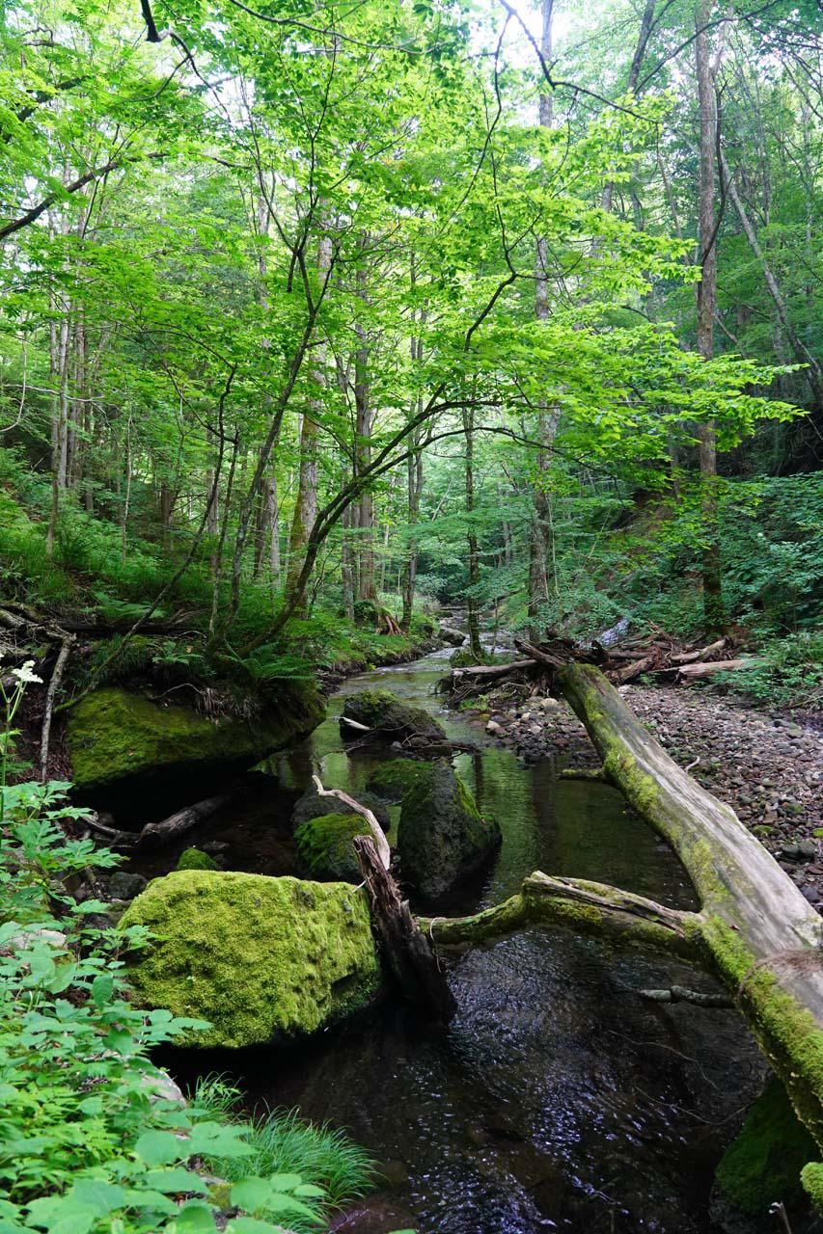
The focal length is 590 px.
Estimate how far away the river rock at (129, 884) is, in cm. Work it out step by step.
Opposite edges: (106, 884), (147, 884)
Real size: about 33.8 cm
Size in pixels = 147 - 106 = 41 px
Distance = focal length * real size / size in pixels = 590 * 33.8 / 41 = 486.4 cm
